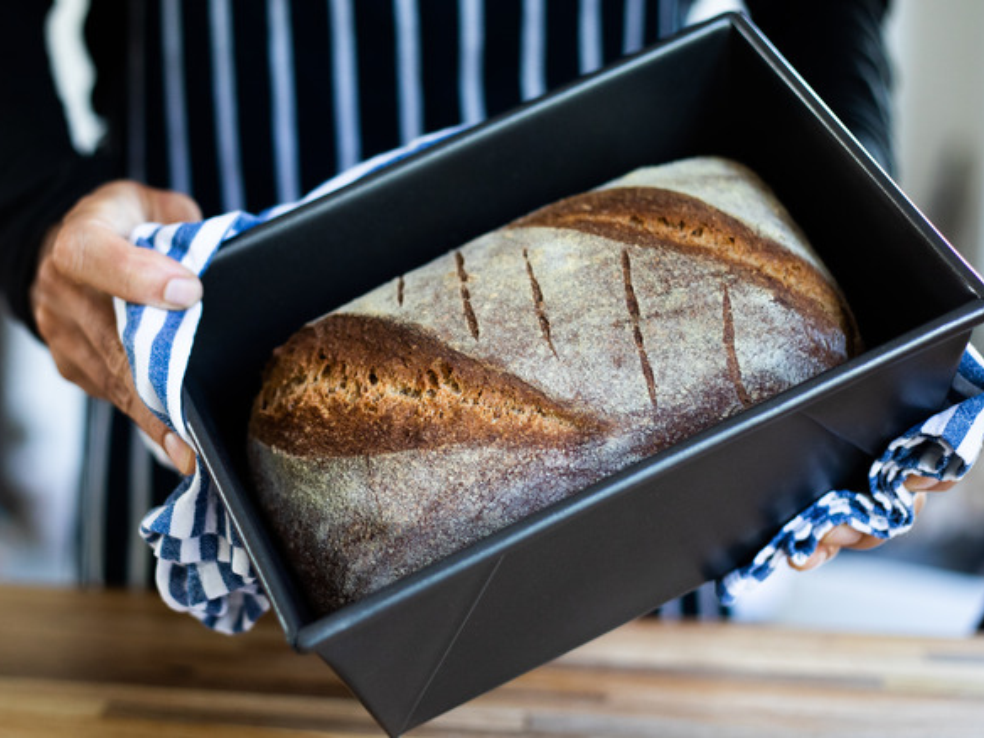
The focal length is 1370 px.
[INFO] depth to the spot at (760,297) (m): 0.569
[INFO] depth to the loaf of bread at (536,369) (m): 0.560
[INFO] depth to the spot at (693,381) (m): 0.554
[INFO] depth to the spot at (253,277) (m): 0.623
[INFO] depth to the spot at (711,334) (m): 0.561
